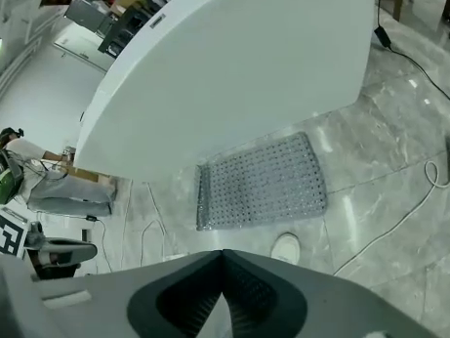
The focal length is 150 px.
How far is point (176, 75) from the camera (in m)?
0.335
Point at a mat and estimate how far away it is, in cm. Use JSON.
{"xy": [262, 180], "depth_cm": 64.4}
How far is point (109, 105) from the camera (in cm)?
36.3
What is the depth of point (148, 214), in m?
1.017
